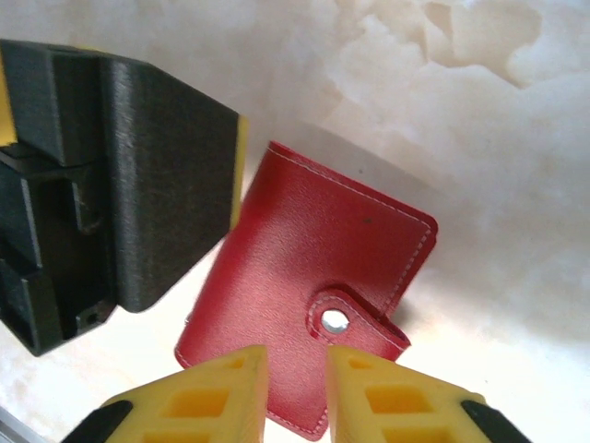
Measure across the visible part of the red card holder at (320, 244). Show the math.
Physical span ≈ 8.5 cm
Edge pixels: (218, 255), (407, 345)
Span in the image = √((407 − 218)² + (345 − 255)²) = 209 px
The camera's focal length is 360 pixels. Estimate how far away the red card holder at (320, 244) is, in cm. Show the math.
Distance = focal length × physical span ÷ span in the image = 360 × 8.5 ÷ 209 = 14.6 cm
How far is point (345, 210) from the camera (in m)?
0.14
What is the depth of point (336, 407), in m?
0.08
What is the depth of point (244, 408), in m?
0.06
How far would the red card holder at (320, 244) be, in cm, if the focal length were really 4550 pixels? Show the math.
Distance = focal length × physical span ÷ span in the image = 4550 × 8.5 ÷ 209 = 185.0 cm
